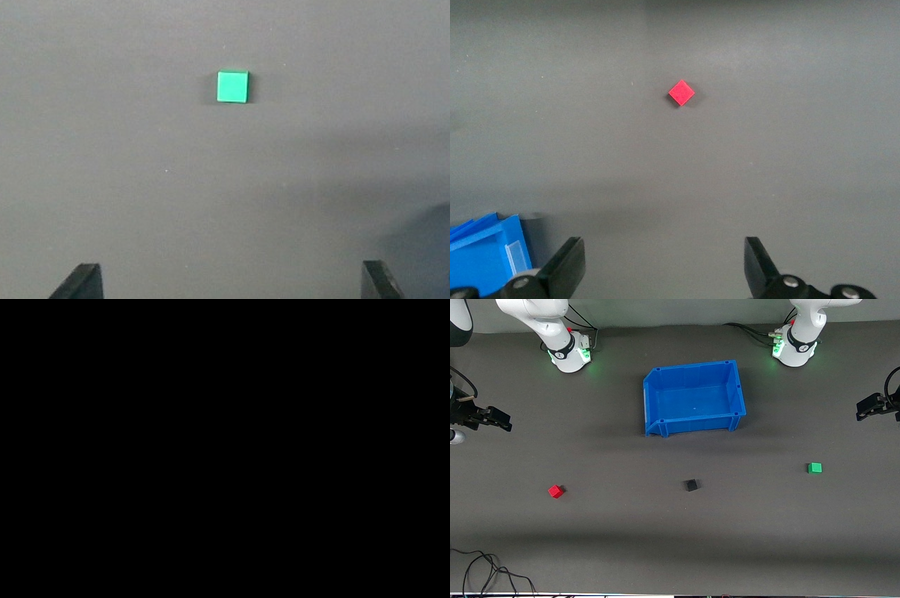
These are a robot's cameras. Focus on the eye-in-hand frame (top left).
1. What's the actual width across the green cube located at 232,87? No need to be exact.
around 0.04m
2. What is the depth value of the green cube located at 232,87? No need to be exact.
around 0.54m
